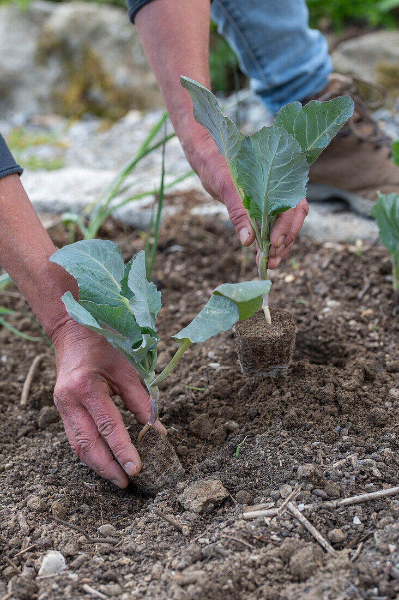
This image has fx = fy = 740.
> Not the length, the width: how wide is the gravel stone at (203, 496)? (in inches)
1.0 in
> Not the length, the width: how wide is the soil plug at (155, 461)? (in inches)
2.0 in
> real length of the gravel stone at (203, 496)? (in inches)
1.7 in
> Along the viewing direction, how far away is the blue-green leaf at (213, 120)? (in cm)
70.8 cm
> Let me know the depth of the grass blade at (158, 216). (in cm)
94.1 cm
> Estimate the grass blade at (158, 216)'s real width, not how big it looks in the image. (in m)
0.006 m
